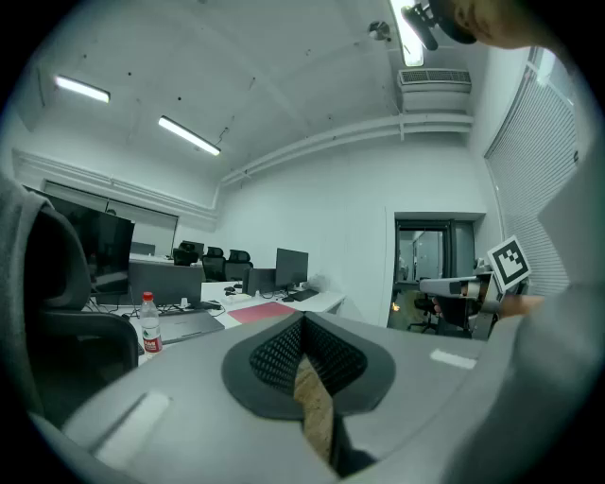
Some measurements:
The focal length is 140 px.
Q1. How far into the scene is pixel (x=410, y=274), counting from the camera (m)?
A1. Roughly 1.597 meters.

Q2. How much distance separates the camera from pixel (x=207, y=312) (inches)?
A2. Roughly 26.2 inches.

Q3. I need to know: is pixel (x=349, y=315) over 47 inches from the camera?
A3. Yes.

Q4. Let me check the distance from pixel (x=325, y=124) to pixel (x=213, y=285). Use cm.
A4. Roughly 287.8 centimeters.

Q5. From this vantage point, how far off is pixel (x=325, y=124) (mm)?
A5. Roughly 2003 millimeters.

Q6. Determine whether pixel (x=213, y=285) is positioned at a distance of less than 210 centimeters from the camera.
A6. Yes.

